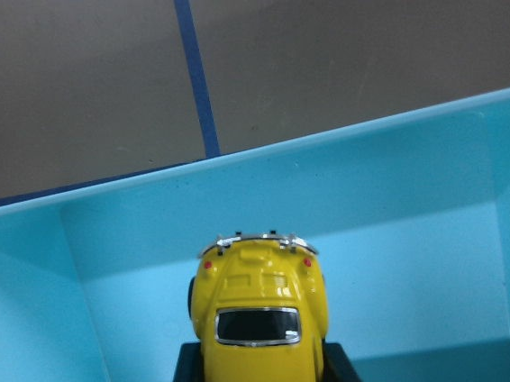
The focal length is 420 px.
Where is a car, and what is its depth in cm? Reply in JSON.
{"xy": [259, 308], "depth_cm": 12.8}
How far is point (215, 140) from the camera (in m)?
0.290
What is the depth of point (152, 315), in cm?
32.0
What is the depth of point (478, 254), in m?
0.279
